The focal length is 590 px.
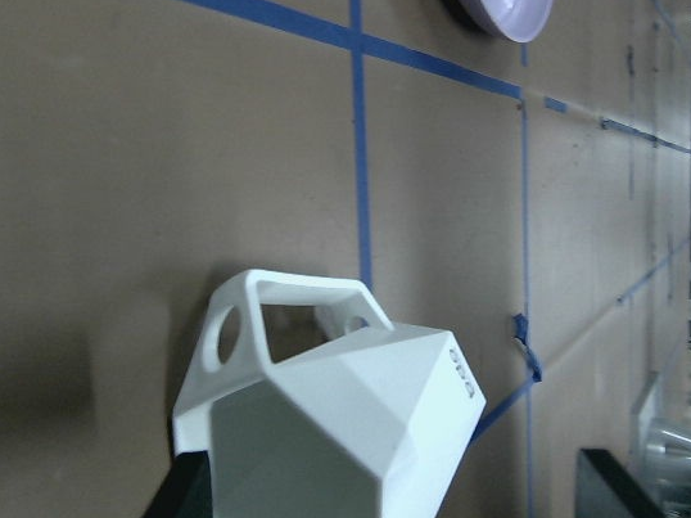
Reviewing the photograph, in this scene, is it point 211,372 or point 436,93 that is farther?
point 436,93

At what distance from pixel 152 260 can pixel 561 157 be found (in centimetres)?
47.6

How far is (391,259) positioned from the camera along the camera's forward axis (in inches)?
12.09

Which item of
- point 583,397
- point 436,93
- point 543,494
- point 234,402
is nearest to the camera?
point 234,402

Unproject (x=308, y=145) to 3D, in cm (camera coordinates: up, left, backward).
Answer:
(4.8, 1.5, -24.8)

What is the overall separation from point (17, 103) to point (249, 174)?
85mm

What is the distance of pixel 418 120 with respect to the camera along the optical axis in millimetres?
327

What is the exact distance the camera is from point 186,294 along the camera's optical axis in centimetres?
19.8

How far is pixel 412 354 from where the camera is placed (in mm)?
219

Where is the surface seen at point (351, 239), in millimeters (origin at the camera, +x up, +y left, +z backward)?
(9, -3, -277)

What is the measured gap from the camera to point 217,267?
20.9 cm

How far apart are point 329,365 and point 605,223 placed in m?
0.64

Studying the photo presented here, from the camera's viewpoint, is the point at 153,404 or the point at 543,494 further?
the point at 543,494

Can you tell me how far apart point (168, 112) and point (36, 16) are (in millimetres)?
46

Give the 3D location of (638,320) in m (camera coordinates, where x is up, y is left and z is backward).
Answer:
(-0.101, -0.479, -0.967)

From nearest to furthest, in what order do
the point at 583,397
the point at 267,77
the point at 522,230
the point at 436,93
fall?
the point at 267,77, the point at 436,93, the point at 522,230, the point at 583,397

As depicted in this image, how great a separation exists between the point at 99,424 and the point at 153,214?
64mm

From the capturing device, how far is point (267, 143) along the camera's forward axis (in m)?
0.23

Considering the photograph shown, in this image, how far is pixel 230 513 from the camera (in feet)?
0.59

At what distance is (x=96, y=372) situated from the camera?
0.17 metres

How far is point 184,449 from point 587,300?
0.57 metres

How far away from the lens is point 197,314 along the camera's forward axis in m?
0.20
